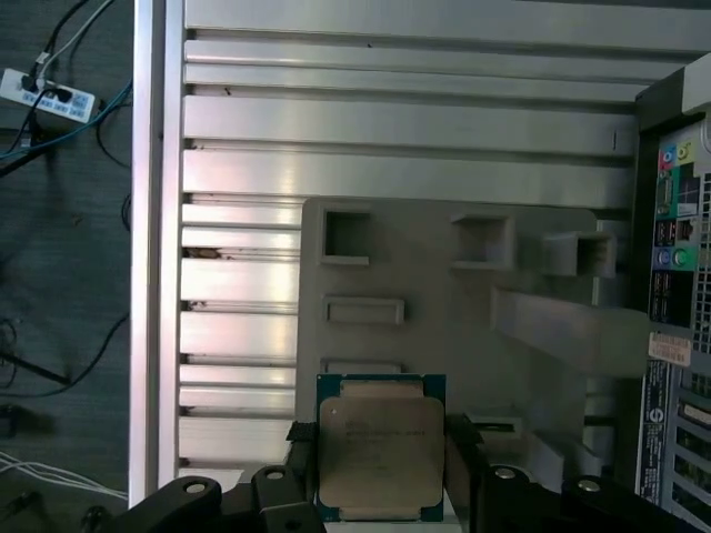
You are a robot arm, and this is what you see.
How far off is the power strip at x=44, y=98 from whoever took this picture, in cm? Looks like 108.8 centimetres.
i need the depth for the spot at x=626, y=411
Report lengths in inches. Looks like 12.6 inches.
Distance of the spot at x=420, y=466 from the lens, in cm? Around 14.4 centimetres.
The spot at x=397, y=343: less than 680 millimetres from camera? yes
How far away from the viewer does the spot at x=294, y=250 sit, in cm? Estimated at 32.5 centimetres.
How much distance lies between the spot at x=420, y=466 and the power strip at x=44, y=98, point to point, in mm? Best guess: 1334 millimetres.
